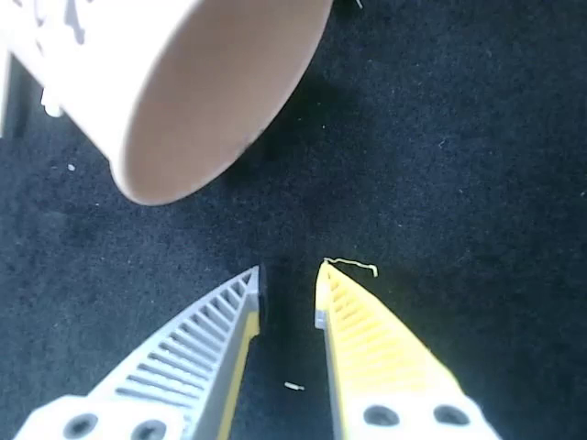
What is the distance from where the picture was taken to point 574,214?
0.14 m

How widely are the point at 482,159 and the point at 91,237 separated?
136 mm

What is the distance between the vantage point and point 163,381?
0.08m

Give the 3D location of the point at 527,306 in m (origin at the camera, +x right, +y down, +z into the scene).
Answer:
(0.077, 0.029, 0.133)

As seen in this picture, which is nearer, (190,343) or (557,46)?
(190,343)

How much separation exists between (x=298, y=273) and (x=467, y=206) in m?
0.06

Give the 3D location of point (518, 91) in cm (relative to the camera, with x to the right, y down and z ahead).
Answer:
(7.9, -4.2, 14.1)

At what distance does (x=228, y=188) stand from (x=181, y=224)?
0.02 meters

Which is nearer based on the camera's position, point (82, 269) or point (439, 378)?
point (439, 378)

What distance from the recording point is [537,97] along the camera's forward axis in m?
0.14

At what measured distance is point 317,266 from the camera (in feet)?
0.46

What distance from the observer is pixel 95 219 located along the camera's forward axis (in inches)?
5.80

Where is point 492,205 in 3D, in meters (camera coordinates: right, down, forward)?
(0.068, -0.003, 0.137)

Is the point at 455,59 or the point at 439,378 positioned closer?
the point at 439,378

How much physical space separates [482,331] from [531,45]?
0.10 meters

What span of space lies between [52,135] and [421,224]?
0.439 feet

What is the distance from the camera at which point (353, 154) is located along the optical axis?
0.468ft

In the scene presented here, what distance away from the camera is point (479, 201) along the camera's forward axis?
13.8cm

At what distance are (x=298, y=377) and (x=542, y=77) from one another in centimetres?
12.9

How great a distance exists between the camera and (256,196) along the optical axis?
0.471ft

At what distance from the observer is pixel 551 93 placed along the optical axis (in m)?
0.14
